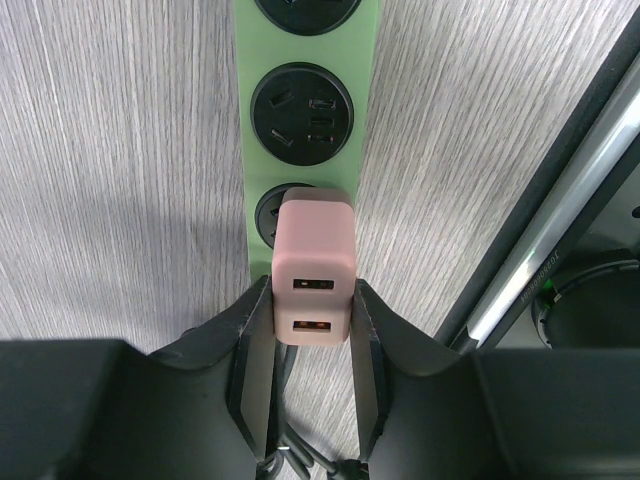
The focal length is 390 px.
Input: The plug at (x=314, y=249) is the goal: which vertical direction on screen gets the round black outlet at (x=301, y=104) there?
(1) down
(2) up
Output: 1
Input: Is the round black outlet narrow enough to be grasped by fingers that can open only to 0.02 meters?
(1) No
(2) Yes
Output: 1
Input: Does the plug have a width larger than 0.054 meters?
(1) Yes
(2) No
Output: 2
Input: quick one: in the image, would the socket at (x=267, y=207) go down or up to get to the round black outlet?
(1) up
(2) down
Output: 1
